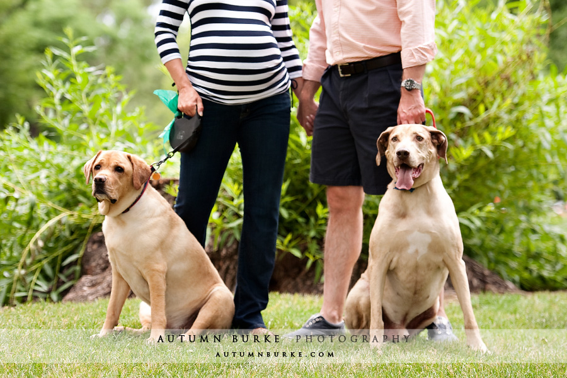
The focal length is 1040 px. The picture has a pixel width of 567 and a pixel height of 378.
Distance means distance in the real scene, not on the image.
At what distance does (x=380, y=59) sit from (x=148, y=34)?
4676 centimetres

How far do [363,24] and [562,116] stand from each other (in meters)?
5.55

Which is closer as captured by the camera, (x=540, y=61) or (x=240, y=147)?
(x=240, y=147)

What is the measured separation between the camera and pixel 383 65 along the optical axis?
5961mm

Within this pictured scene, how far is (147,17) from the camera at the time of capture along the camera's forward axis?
53.1 meters

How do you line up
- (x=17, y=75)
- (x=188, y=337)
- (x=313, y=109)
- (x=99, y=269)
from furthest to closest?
(x=17, y=75) → (x=99, y=269) → (x=313, y=109) → (x=188, y=337)

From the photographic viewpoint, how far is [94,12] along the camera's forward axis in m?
57.4

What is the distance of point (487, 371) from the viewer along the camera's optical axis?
451cm

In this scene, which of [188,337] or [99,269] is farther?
[99,269]

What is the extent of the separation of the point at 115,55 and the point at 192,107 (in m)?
43.6

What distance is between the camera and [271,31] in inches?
244

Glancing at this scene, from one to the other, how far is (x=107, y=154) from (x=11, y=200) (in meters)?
4.15

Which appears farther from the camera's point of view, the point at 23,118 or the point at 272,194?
the point at 23,118

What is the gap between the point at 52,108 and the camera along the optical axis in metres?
10.7

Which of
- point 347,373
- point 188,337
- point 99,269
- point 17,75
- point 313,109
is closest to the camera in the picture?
point 347,373

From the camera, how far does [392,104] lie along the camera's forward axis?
19.5 feet

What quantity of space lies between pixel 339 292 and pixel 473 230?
4.66 meters

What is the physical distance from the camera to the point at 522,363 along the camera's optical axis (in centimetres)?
474

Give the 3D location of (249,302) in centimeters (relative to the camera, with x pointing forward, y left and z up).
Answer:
(640, 21, -69)

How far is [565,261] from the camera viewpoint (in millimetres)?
11961

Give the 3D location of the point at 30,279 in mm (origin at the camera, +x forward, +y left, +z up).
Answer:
(9305, 2257, -806)

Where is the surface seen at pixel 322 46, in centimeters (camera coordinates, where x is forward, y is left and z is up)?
(680, -26, 93)

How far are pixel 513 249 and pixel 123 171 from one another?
23.1 feet
